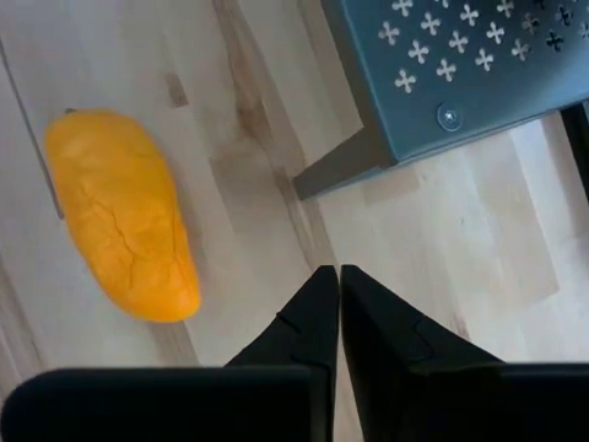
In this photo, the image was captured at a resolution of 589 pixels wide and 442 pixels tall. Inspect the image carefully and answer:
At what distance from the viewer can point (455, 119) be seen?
128mm

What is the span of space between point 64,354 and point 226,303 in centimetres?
9.0

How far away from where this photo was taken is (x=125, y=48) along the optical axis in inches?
9.31

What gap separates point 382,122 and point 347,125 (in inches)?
5.72

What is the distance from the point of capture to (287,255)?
252 mm

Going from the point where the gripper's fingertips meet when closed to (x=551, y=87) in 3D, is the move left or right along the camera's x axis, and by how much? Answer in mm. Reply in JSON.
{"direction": "right", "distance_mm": 77}

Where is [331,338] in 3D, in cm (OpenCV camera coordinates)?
(0.6, 2.0, 6.8)

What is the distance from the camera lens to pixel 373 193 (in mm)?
267

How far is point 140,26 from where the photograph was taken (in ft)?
0.784

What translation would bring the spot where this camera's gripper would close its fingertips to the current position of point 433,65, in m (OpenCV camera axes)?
(0.031, -0.069, 0.020)

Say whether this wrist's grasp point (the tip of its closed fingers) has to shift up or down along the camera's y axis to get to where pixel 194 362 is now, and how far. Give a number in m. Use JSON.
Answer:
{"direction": "down", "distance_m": 0.065}

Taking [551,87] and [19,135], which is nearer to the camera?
[551,87]

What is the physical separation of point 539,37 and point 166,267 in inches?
7.15

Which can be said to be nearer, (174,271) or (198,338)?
(174,271)

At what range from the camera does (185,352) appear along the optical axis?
23.5cm

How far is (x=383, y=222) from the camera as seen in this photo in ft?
0.879

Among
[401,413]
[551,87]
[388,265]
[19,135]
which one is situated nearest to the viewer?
[401,413]

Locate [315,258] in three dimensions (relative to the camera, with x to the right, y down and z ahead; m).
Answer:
(0.014, 0.024, 0.256)

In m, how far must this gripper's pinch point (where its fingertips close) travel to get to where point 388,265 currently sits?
0.166

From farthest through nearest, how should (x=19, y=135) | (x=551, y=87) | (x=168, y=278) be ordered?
1. (x=19, y=135)
2. (x=168, y=278)
3. (x=551, y=87)

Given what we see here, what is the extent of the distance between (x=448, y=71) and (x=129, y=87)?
184mm

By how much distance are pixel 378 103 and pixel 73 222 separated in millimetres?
148

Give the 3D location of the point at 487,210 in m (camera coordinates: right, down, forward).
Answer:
(0.141, -0.008, 0.287)

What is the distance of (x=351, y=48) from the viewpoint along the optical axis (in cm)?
12.5

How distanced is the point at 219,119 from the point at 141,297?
0.115 meters

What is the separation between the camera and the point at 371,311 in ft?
0.252

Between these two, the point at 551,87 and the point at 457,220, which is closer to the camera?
the point at 551,87
